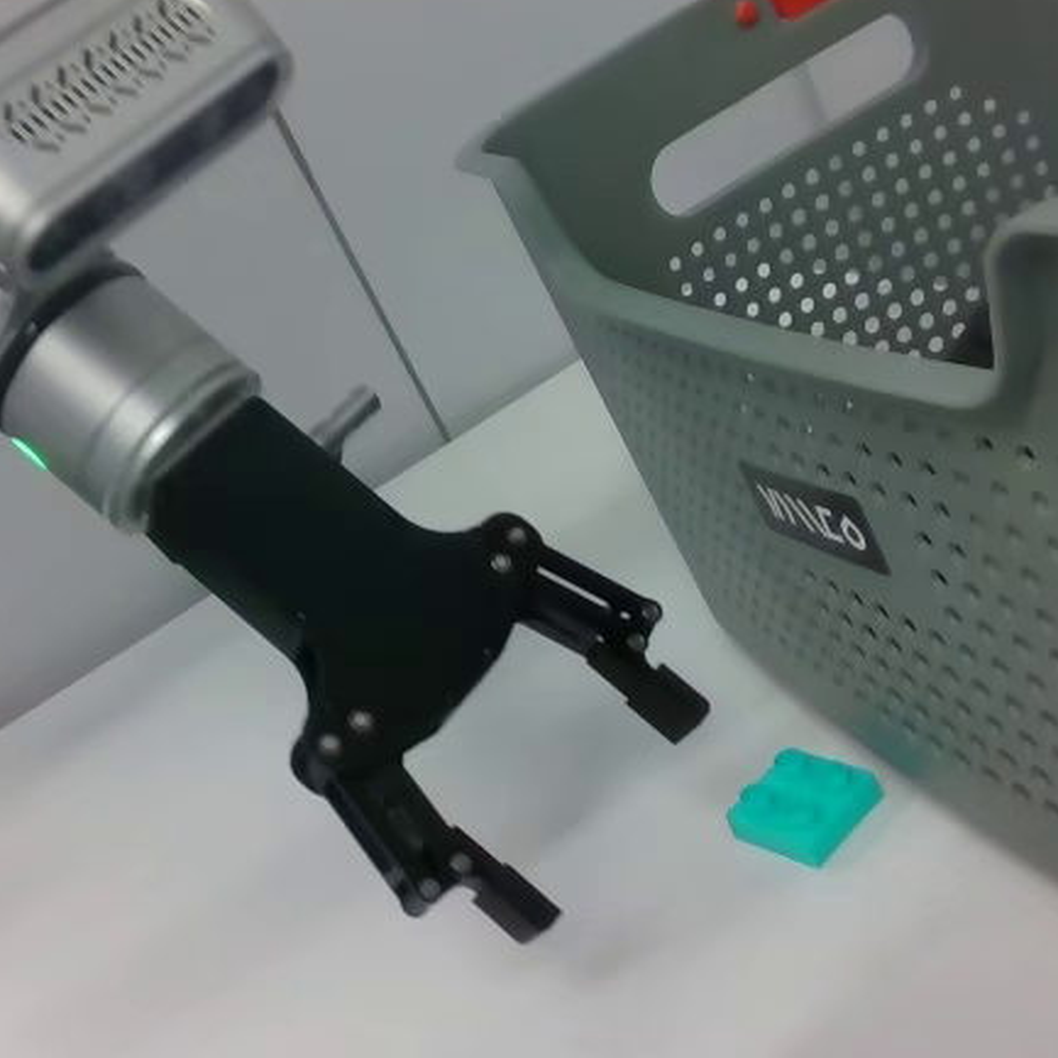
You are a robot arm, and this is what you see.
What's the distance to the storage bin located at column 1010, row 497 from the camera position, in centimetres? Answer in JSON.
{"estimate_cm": 27.4}

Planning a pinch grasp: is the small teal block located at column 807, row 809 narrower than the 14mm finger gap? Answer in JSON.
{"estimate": false}

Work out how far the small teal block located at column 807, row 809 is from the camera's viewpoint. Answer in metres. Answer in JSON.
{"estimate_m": 0.411}

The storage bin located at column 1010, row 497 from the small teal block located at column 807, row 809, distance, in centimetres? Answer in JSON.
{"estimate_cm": 16.3}

